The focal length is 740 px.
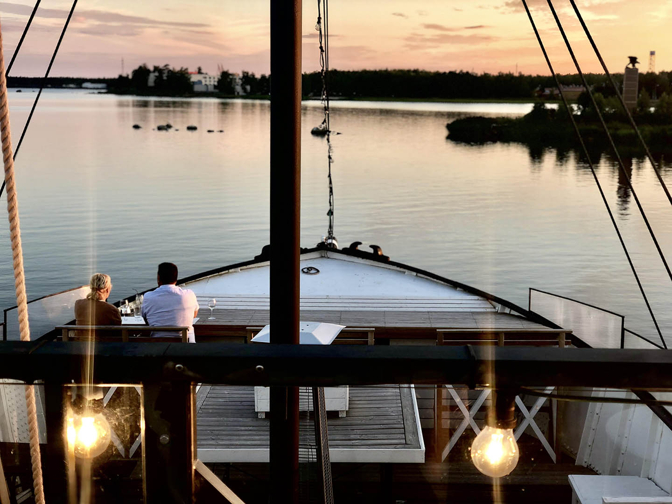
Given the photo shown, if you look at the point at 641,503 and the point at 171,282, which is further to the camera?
the point at 171,282

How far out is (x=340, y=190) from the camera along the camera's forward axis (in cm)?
4247

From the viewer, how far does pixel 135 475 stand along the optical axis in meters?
3.31

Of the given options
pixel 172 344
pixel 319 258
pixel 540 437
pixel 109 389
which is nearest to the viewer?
pixel 172 344

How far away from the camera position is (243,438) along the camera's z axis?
17.8ft

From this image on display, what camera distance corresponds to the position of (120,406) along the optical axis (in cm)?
270

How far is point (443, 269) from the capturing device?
25.3 m

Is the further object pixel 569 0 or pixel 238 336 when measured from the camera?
pixel 238 336

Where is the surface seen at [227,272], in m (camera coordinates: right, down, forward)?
(-1.64, 0.31, 11.04)

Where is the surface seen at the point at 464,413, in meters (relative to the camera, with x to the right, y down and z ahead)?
(0.93, 1.17, 5.32)

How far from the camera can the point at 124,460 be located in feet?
11.7

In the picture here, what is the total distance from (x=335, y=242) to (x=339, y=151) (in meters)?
55.2

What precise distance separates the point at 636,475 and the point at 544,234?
27.4 m

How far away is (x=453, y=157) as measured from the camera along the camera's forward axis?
6331 cm

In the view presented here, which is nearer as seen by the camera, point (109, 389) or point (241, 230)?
point (109, 389)

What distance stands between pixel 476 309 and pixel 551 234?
24.0 metres

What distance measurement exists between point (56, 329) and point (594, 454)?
4.49 meters

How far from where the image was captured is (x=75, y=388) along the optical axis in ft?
6.29

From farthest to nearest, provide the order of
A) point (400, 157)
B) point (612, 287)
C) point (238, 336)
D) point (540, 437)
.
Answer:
point (400, 157) > point (612, 287) > point (238, 336) > point (540, 437)

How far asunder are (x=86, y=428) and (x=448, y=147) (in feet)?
242

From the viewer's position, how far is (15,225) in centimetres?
221

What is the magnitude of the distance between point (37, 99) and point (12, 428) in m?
3.09

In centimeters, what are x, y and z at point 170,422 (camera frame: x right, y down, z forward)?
(-41, 42, 180)
